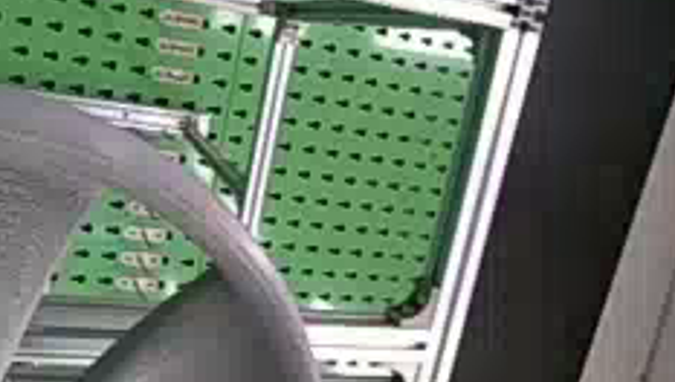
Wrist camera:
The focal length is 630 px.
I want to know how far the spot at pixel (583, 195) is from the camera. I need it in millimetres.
1617 mm

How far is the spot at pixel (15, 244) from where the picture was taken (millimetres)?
179 mm

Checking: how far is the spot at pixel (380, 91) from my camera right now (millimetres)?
1249 mm

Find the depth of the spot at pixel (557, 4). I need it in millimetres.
1428 mm

